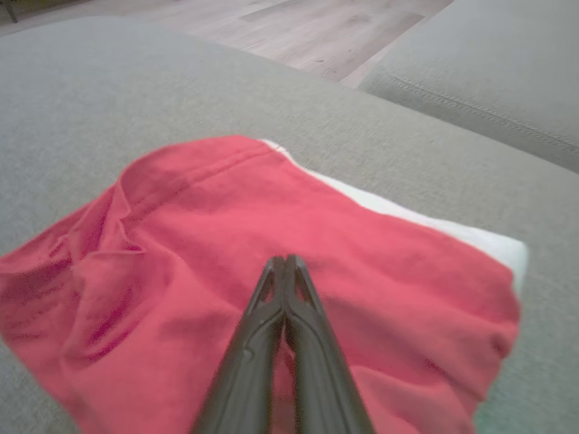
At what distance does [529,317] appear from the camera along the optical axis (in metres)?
0.14

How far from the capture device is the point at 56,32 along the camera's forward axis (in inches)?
14.80

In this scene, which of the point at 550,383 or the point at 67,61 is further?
the point at 67,61

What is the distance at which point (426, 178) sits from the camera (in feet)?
0.70

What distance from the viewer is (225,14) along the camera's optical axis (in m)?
1.59

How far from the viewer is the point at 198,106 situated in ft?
0.83

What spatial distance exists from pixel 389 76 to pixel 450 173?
11.80 inches

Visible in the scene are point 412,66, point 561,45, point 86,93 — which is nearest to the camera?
point 86,93

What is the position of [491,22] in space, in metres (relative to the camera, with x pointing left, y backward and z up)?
(-0.378, -0.576, 0.364)

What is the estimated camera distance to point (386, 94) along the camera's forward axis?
0.46 m

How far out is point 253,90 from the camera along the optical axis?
0.938 feet

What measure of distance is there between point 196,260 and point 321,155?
13.5 cm

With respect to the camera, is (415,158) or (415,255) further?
(415,158)

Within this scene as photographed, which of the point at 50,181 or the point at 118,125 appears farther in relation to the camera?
the point at 118,125

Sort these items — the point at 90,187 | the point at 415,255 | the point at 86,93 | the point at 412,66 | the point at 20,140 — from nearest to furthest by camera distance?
1. the point at 415,255
2. the point at 90,187
3. the point at 20,140
4. the point at 86,93
5. the point at 412,66

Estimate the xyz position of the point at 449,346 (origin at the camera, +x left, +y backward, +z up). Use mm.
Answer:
(-54, -97, -44)

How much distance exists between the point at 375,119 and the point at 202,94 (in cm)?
15.5

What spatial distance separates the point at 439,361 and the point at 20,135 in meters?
0.30

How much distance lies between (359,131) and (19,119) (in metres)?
0.27

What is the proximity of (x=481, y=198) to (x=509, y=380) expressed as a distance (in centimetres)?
12.2

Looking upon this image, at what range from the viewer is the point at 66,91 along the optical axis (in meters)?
0.26

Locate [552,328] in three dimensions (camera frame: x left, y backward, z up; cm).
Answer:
(-13.1, -14.2, -5.5)

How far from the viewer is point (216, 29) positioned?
1446 mm
